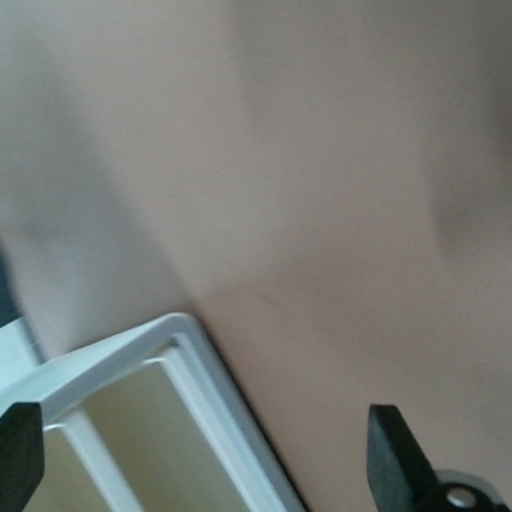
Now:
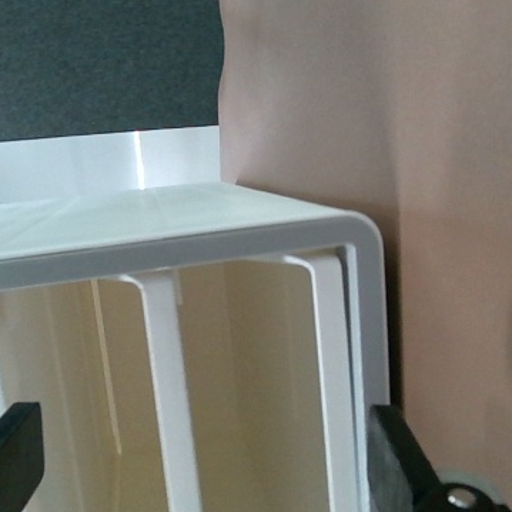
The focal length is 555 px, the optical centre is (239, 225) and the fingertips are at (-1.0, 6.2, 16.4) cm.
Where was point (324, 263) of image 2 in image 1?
[168, 352]
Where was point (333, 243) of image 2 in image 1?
[165, 339]
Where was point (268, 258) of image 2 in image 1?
[132, 370]
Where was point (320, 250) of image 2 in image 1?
[160, 347]
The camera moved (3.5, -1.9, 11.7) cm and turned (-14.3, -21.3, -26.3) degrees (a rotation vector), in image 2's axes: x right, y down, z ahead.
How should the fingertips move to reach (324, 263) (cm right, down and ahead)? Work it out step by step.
In image 1: (168, 352)
Lens distortion: small
Without the rotation = (168, 352) rotated by (14.3, 21.3, 26.3) degrees = (353, 218)
Disparity in y = 218 − 263 = -45 px
Pixels from centre = 218 − 225 = -7 px
Depth = (focal length × move down − pixels from centre × move ahead) / disparity = (555 × (-1.9) − (-7) × 11.7) / (-45) = (-1054.5 − (-81.9)) / (-45) = -972.6 / (-45) = 21.6 cm
Right of the camera = (x − centre x) × depth / focal length = (324 − 239) × 21.6 / 555 = 3.3 cm
Down from the camera = (y − centre y) × depth / focal length = (263 − 225) × 21.6 / 555 = 1.5 cm
Offset = (right, down, depth) − fingertips = (3.3, 1.5, 21.6) − (-1.0, 6.2, 16.4) = (4.3, -4.7, 5.2) cm
Between the fingers? no
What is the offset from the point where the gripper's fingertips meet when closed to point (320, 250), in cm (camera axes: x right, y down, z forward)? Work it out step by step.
In image 1: (160, 347)
Lens distortion: small
Without the rotation = (160, 347) rotated by (14.3, 21.3, 26.3) degrees = (348, 210)
Disparity in y = 210 − 250 = -40 px
Pixels from centre = 210 − 225 = -15 px
Depth = (focal length × move down − pixels from centre × move ahead) / disparity = (555 × (-1.9) − (-15) × 11.7) / (-40) = (-1054.5 − (-175.5)) / (-40) = -879 / (-40) = 22.0 cm
Right of the camera = (x − centre x) × depth / focal length = (320 − 239) × 22.0 / 555 = 3.2 cm
Down from the camera = (y − centre y) × depth / focal length = (250 − 225) × 22.0 / 555 = 1.0 cm
Offset = (right, down, depth) − fingertips = (3.2, 1.0, 22.0) − (-1.0, 6.2, 16.4) = (4.2, -5.2, 5.6) cm
Between the fingers? no
